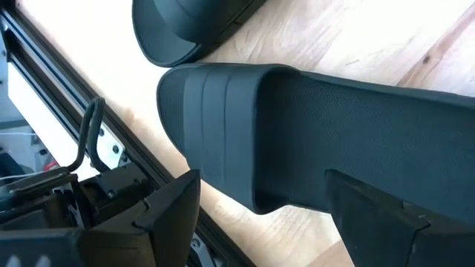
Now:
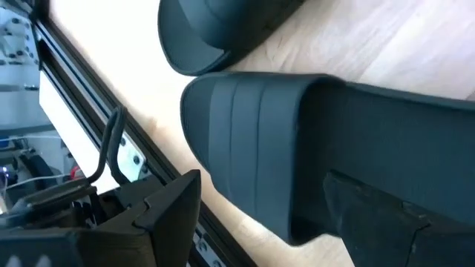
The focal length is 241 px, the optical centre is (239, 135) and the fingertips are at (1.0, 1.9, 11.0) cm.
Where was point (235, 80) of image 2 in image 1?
[206, 71]
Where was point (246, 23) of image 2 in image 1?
[214, 19]
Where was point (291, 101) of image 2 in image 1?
[251, 89]
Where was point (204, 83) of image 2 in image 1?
[178, 74]
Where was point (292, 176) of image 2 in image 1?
[254, 153]
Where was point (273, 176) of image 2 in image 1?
[238, 155]
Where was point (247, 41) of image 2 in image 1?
[217, 35]
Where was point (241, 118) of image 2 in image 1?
[211, 105]
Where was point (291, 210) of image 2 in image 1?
[254, 185]
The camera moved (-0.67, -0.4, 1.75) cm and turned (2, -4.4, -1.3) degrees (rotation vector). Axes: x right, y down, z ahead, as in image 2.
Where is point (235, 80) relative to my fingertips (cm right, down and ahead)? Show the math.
In image 1: (206, 71)
Lens distortion: small
With the camera's turn undone = (206, 71) rotated by (-2, 4.4, 1.3) degrees = (226, 80)
Parallax in x = 226 - 235 = -9 px, too small to triangulate
Depth by eye ≈ 13.9 cm
Right of the camera = (x - centre x) · depth / focal length = (235 - 239) · 13.9 / 241 = -0.2 cm
Down from the camera = (y - centre y) · depth / focal length = (80 - 135) · 13.9 / 241 = -3.2 cm
Offset = (right, down, depth) - fingertips = (-0.2, -3.2, 13.9) - (1.0, 1.9, 11.0) = (-1.2, -5.1, 2.9) cm
Between the fingers? no
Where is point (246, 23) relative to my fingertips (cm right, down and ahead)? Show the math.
In image 1: (214, 19)
Lens distortion: small, but the shift is too small to rely on once the turn is undone
Depth by eye ≈ 13.9 cm
Right of the camera = (x - centre x) · depth / focal length = (246 - 239) · 13.9 / 241 = 0.4 cm
Down from the camera = (y - centre y) · depth / focal length = (23 - 135) · 13.9 / 241 = -6.5 cm
Offset = (right, down, depth) - fingertips = (0.4, -6.5, 13.9) - (1.0, 1.9, 11.0) = (-0.6, -8.4, 2.9) cm
Between the fingers? no
